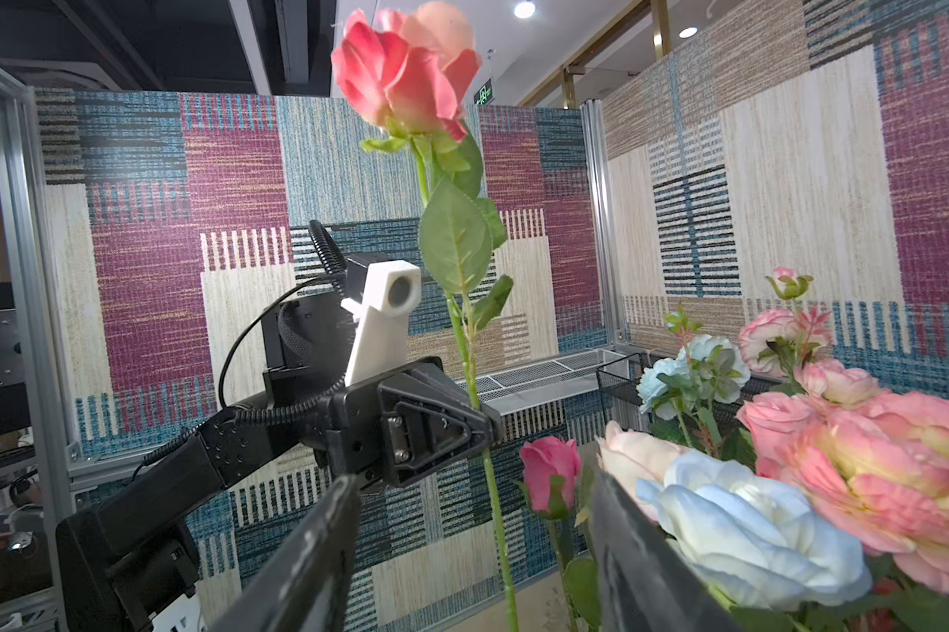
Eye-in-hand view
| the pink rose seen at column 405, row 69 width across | 0.071 meters. |
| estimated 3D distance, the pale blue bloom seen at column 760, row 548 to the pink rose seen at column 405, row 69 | 0.252 meters. |
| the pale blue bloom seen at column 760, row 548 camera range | 0.168 meters. |
